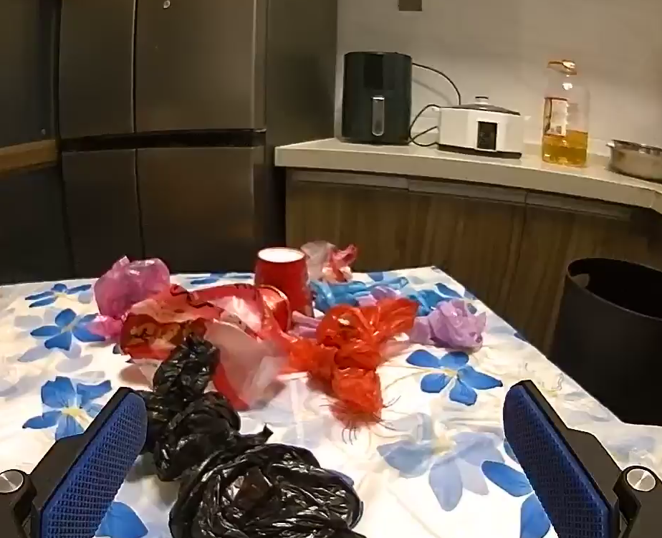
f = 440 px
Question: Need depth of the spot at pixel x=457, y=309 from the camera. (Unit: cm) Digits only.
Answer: 48

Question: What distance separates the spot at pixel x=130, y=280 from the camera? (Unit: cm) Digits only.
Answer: 43

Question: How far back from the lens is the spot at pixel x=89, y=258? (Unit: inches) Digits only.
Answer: 48

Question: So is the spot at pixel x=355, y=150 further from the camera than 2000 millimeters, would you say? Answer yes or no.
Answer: No

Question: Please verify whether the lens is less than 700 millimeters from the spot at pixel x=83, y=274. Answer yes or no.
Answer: No

